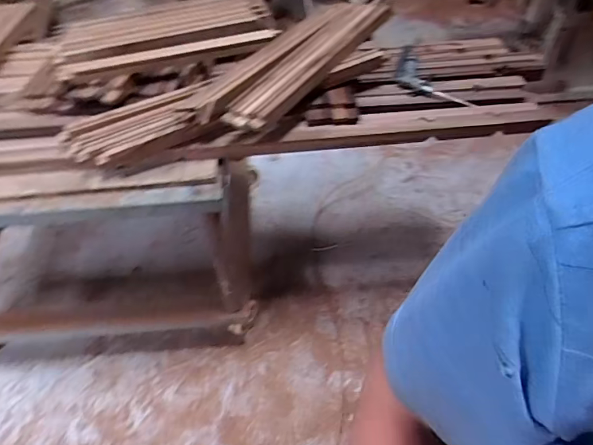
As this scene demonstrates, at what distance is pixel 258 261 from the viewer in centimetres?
169.5

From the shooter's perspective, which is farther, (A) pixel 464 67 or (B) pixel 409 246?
(B) pixel 409 246

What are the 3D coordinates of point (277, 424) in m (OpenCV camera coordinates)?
(-0.058, 0.603, 1.339)

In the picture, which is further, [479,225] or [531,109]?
[531,109]

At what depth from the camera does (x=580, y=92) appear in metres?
2.058

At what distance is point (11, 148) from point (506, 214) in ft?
3.598

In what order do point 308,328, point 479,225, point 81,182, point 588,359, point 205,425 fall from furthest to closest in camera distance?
point 308,328, point 205,425, point 81,182, point 479,225, point 588,359

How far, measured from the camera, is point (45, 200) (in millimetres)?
962

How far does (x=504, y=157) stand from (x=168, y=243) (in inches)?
57.47

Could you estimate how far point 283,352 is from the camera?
1.497 metres

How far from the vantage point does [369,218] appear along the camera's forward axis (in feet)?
6.011

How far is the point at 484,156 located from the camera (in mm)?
1946

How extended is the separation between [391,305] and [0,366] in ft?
4.390

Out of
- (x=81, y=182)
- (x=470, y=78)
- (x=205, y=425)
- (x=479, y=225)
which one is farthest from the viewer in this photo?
(x=205, y=425)

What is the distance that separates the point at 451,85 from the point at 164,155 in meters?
0.687

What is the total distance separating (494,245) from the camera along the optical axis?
0.214m

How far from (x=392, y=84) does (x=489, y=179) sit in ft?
3.192

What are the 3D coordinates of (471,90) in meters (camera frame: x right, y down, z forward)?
(0.410, -0.309, 1.049)

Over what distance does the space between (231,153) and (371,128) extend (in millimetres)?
311

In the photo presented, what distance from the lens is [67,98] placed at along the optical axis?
104.1 cm

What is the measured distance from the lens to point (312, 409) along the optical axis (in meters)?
1.336

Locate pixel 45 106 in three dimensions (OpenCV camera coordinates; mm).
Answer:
(-602, -279, 1073)
